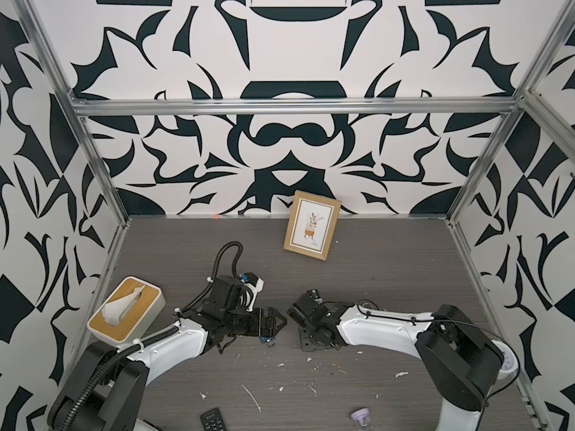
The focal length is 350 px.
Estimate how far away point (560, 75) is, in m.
0.830
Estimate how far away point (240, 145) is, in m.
1.075
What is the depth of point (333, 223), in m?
1.069
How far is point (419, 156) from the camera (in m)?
1.107
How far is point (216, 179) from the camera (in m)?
1.173
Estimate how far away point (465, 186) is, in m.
1.178
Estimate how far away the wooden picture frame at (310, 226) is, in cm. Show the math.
Edge pixels: (303, 255), (318, 196)
Real size ≈ 19.4 cm
Size in pixels = √((318 - 303)² + (255 - 196)²) = 61 px
Depth = focal length · real size / size in pixels = 350 · 19.4 / 61 = 111.3 cm
